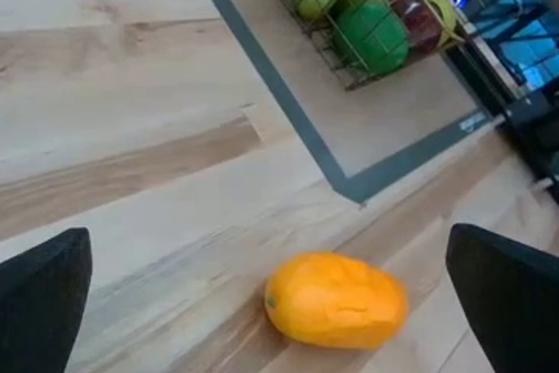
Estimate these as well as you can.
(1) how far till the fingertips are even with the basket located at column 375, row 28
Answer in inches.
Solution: 16.5 in
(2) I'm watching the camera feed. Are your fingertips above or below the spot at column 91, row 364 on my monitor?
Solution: above
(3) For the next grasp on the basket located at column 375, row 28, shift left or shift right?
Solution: right
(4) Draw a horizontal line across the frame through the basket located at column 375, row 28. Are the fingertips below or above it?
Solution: below
